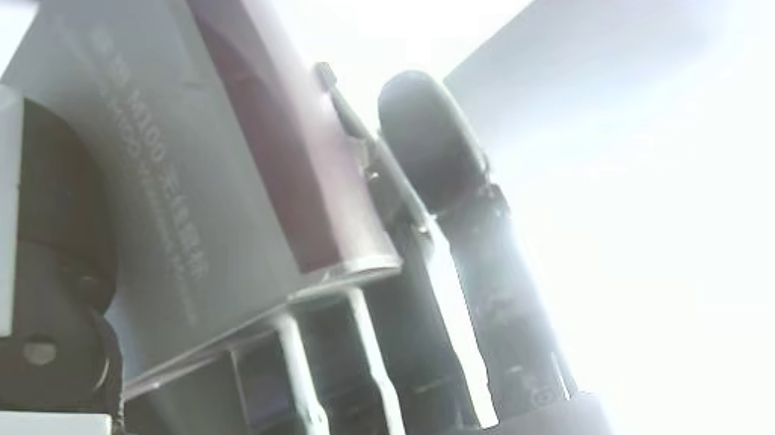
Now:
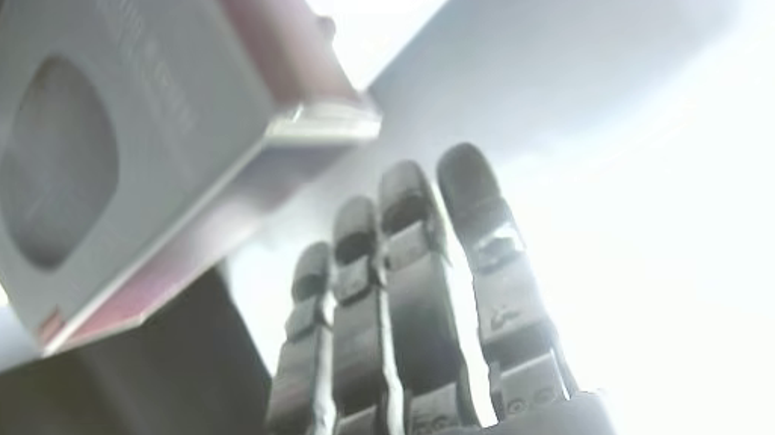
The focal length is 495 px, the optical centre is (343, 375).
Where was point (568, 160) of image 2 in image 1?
[595, 160]
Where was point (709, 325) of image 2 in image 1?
[723, 307]
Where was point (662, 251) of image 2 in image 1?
[680, 241]
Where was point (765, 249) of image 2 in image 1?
[773, 238]
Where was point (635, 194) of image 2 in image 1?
[655, 189]
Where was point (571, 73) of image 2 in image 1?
[599, 82]
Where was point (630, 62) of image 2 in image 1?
[652, 73]
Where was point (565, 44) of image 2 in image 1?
[594, 57]
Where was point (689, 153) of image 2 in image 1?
[704, 152]
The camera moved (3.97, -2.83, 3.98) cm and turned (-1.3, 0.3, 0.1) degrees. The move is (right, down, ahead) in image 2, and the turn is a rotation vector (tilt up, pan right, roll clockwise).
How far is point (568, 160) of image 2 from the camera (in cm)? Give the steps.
In image 1: (595, 160)
Lens distortion: small
With the camera's turn undone = (595, 160) rotated by (1.3, -0.3, -0.1) degrees = (594, 147)
Parallax in x = 594 - 568 = 26 px
Pixels from centre = 594 - 343 = 251 px
Depth = (focal length × move right - pixels from centre × move ahead) / parallax = (495 × 3.97 - 251 × 3.98) / 26 = (1965.15 - 998.98) / 26 = 966.17 / 26 = 37.2 cm
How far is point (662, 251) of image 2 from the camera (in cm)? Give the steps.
In image 1: (680, 241)
Lens distortion: small
With the camera's turn undone = (680, 241) rotated by (1.3, -0.3, -0.1) degrees = (678, 229)
Parallax in y = 229 - 251 = -22 px
Pixels from centre = 229 - 375 = -146 px
Depth = (focal length × move down - pixels from centre × move ahead) / parallax = (495 × (-2.83) - (-146) × 3.98) / (-22) = (-1400.85 - (-581.08)) / (-22) = -819.77 / (-22) = 37.3 cm
